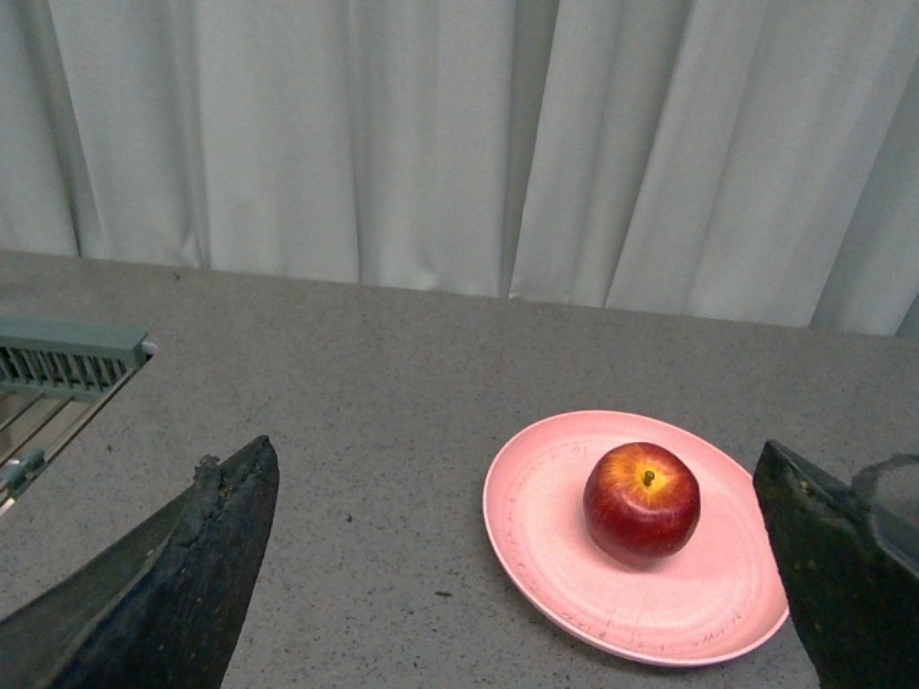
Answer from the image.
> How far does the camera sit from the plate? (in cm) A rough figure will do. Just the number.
39
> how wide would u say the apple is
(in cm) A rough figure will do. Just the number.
8
